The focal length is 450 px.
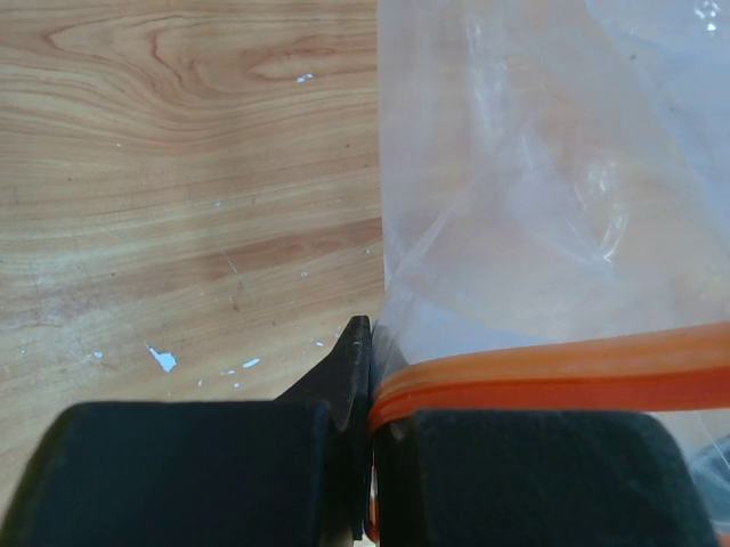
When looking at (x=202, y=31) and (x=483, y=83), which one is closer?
(x=202, y=31)

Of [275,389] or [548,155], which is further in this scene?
[548,155]

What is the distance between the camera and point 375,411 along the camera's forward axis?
0.079 m

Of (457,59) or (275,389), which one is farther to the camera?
(457,59)

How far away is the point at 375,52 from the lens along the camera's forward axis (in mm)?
246

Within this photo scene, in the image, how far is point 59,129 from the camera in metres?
0.190

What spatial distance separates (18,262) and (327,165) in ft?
0.485

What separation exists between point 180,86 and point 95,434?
21.4 centimetres

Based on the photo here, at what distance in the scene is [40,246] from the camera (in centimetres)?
19.1

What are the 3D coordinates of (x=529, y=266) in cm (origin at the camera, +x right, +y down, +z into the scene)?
(10.9, -0.8, 30.7)

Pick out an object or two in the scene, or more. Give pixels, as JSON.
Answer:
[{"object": "red-orange zipper strip", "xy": [570, 365]}]

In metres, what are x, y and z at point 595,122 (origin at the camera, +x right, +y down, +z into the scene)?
(0.162, -0.112, 0.319)

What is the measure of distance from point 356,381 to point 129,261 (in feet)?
0.522

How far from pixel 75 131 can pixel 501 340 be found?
26.3cm

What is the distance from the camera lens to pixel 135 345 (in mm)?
210

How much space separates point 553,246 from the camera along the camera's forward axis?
1.029 feet

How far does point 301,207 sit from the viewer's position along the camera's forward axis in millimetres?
237

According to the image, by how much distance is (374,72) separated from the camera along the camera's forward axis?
0.247 meters
